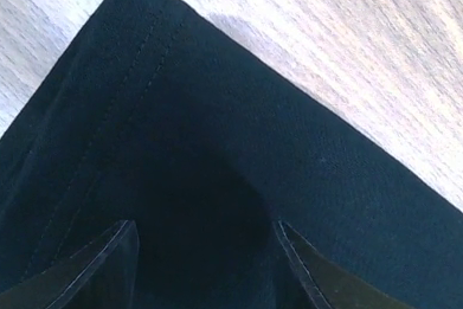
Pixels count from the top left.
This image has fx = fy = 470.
The forward distance from the fingertips along the tool axis to the black cloth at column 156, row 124 is three centimetres.
